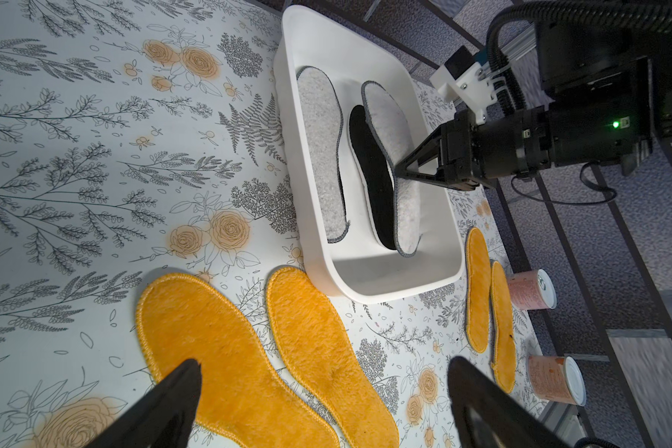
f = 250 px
Input: How far should you strafe to line up with the black insole at (371,159)?
a) right 78 mm b) left 78 mm
Output: a
Input: Please say if the orange insole at (308,327) is on the left or right of the tool.
a) left b) right
Output: a
Input: What distance along the pointing axis separates the jaws from the orange insole at (308,327)?
a) 79 mm b) 138 mm
Output: b
Input: In which direction and by how much should the end effector translate sideways to align with the white storage box at (353,269)?
a) right 43 mm b) left 43 mm
Output: a
